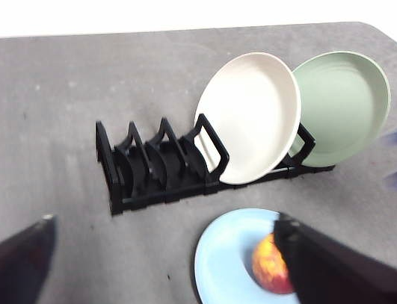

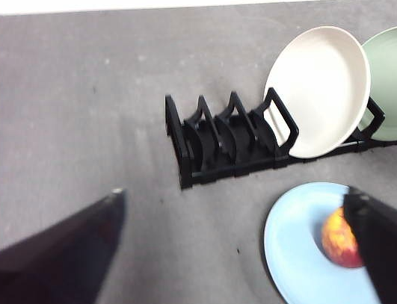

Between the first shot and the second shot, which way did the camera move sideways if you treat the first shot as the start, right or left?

left

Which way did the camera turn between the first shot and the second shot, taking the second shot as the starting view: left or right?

right

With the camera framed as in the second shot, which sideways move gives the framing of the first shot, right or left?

right

